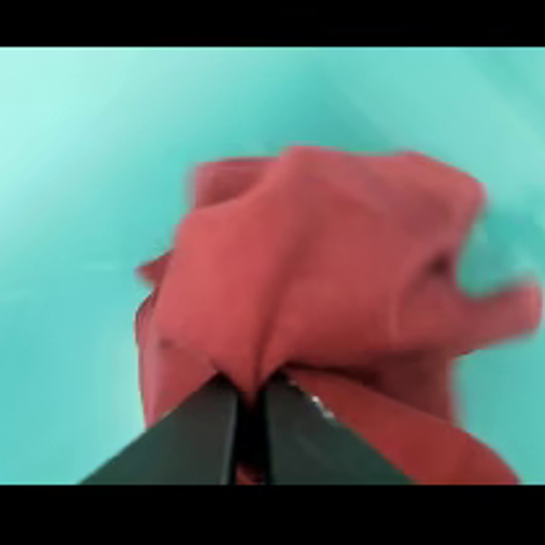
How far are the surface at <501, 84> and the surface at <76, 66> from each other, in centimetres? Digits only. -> 34.1
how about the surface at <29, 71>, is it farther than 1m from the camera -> No
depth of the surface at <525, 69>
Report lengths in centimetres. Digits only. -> 48.3
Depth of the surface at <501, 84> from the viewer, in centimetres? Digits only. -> 48.3
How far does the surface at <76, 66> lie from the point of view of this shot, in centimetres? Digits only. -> 51.8
